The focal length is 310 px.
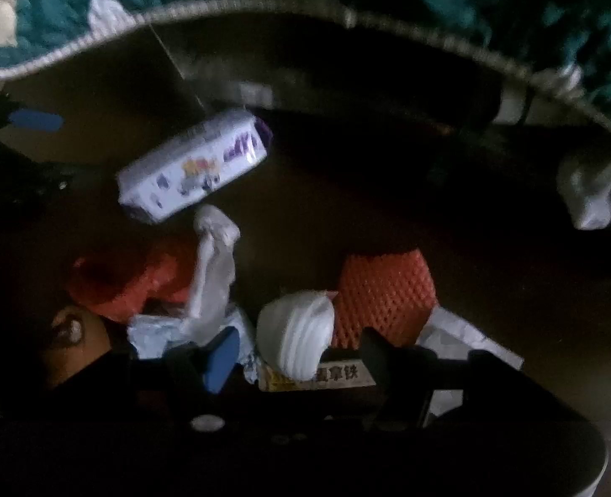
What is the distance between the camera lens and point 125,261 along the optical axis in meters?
0.315

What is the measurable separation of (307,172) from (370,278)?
12.8cm

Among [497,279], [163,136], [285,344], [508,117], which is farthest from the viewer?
[163,136]

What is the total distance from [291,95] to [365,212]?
135 millimetres

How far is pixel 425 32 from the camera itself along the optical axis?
113 millimetres

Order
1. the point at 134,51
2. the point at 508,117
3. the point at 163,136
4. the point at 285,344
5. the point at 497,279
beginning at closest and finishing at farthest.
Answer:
the point at 508,117 < the point at 285,344 < the point at 497,279 < the point at 163,136 < the point at 134,51

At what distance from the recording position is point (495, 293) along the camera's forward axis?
281mm

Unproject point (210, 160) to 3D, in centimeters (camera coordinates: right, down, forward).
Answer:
(-9.0, -8.4, 28.2)

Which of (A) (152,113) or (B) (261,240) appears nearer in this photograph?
(B) (261,240)

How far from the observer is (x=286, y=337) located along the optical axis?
0.237 meters

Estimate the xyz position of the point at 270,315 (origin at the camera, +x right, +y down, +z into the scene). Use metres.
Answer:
(-0.029, 0.054, 0.251)

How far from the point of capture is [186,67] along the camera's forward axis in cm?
22.7

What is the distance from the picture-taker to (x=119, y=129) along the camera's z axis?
381 mm

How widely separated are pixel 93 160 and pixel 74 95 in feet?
0.754

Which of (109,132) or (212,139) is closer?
(212,139)

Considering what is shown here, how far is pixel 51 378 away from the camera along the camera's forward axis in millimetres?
235

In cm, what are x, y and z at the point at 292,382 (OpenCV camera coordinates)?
(-1.2, 12.0, 26.3)

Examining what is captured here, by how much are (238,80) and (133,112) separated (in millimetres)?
250

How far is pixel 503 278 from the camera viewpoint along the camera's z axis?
283mm

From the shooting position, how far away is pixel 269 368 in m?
0.256

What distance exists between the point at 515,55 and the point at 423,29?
4.6 cm

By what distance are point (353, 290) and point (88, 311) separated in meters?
0.277
